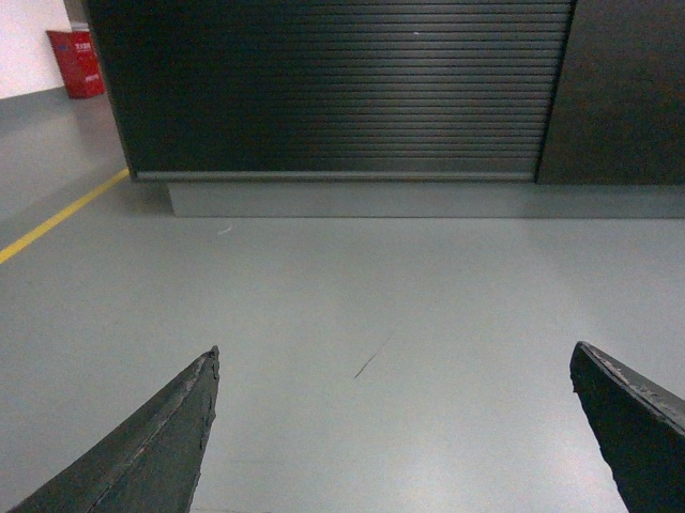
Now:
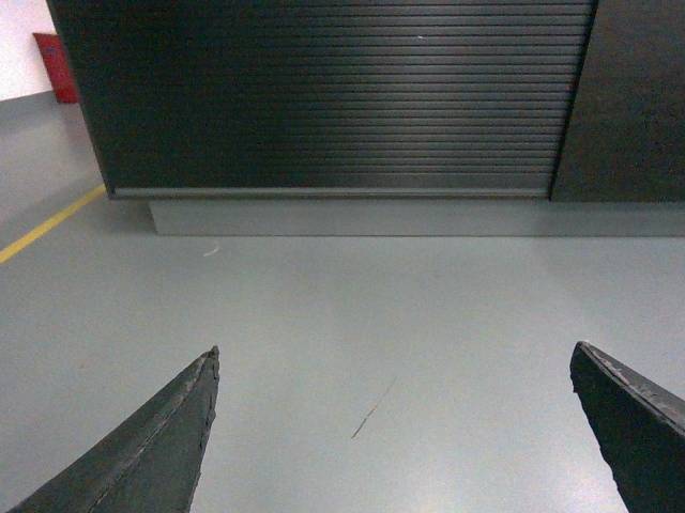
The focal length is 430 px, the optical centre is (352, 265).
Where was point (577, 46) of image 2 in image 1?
[558, 41]
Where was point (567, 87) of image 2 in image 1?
[550, 78]
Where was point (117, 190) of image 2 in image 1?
[139, 173]
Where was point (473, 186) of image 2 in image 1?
[465, 170]
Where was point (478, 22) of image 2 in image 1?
[469, 19]
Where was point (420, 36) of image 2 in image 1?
[416, 32]
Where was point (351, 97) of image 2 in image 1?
[353, 88]
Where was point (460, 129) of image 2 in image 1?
[453, 117]
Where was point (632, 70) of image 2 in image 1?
[608, 62]
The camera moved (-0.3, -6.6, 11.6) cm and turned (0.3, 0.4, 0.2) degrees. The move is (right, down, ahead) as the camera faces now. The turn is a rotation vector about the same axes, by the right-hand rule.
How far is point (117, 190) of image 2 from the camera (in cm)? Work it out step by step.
Match in image 1: (139, 173)
Lens distortion: small
Without the rotation = (139, 173) rotated by (-0.3, -0.4, -0.2) degrees = (135, 176)
Parallax in x = 135 - 117 = 18 px
Pixels from centre = 135 - 352 = -217 px
Depth = (focal length * move right - pixels from centre * move ahead) / parallax = (430 * (-0.3) - (-217) * 11.6) / 18 = (-129 - (-2517.2)) / 18 = 2388.2 / 18 = 132.7 cm
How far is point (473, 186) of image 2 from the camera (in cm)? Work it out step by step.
Match in image 1: (465, 170)
Lens distortion: small
Without the rotation = (465, 170) rotated by (-0.3, -0.4, -0.2) degrees = (461, 172)
Parallax in y = 172 - 186 = -14 px
Pixels from centre = 172 - 265 = -93 px
Depth = (focal length * move down - pixels from centre * move ahead) / parallax = (430 * (-6.6) - (-93) * 11.6) / (-14) = (-2838 - (-1078.8)) / (-14) = -1759.2 / (-14) = 125.7 cm
